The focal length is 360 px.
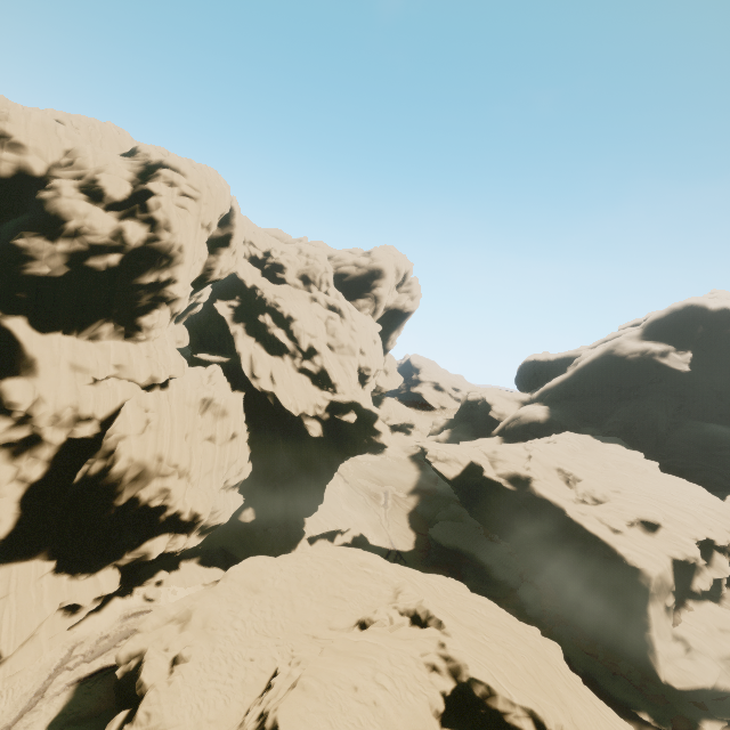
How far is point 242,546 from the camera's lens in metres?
42.2

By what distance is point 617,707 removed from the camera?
2962 cm

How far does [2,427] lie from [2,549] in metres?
7.69

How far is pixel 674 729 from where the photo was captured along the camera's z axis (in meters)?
27.8

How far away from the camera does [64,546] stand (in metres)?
26.5

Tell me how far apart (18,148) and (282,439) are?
3606 cm

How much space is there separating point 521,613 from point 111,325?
165 feet

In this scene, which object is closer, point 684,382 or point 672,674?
point 672,674

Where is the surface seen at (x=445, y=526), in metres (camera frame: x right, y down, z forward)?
(12.57, 25.23, 57.06)

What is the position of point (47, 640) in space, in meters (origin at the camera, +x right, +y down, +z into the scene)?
(-21.27, 18.44, 24.44)

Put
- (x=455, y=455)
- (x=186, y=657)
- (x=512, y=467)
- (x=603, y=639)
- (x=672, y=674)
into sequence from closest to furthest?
1. (x=186, y=657)
2. (x=672, y=674)
3. (x=603, y=639)
4. (x=512, y=467)
5. (x=455, y=455)

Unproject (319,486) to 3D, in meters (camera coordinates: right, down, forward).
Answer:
(-5.96, 16.06, 48.25)

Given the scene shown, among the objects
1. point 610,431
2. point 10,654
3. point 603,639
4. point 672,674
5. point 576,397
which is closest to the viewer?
point 10,654

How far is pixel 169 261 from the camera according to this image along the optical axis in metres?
31.2

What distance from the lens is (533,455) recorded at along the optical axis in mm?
48281

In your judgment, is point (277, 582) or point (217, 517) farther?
point (217, 517)

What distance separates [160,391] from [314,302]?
107 feet

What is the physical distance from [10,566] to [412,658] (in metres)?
25.6

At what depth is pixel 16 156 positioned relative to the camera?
28891 millimetres

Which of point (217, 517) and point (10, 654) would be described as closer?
point (10, 654)

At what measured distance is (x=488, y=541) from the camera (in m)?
54.8

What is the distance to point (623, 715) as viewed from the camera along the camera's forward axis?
2905 centimetres

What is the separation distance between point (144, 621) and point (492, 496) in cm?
3925
